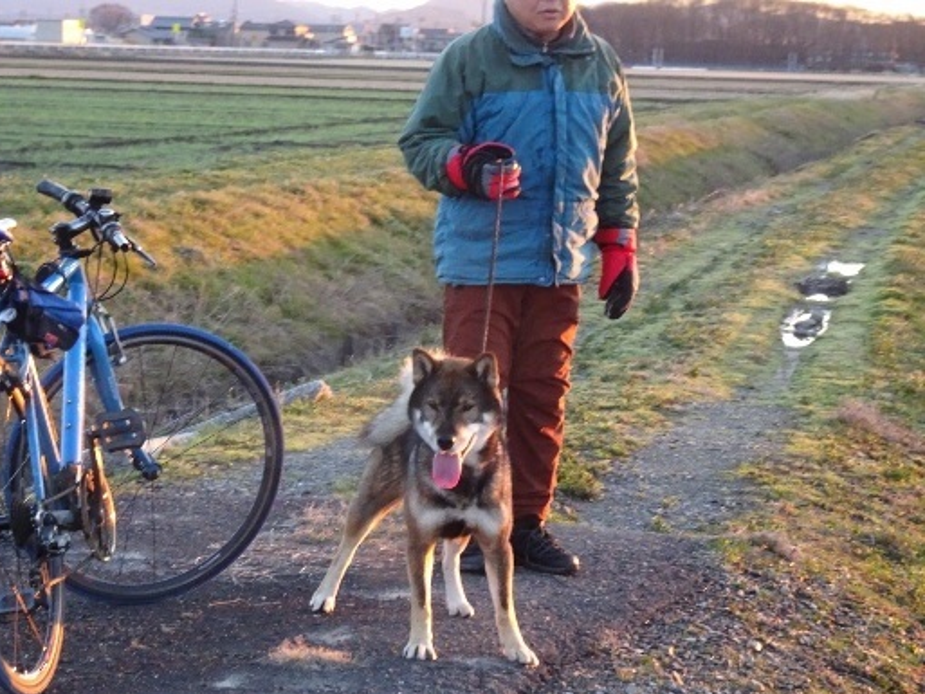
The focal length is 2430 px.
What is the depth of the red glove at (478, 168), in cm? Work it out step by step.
Edges: (444, 170), (521, 170)
Actual size ≈ 18.7 cm
Apparent size = 521 - 444 = 77 px
Depth = focal length · actual size / apparent size = 2430 · 18.7 / 77 = 590.1 cm
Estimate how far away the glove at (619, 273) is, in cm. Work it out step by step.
Edges: (613, 227), (618, 319)
Actual size ≈ 23.1 cm
Apparent size = √((618 - 613)² + (319 - 227)²) = 92 px
Depth = focal length · actual size / apparent size = 2430 · 23.1 / 92 = 610.1 cm
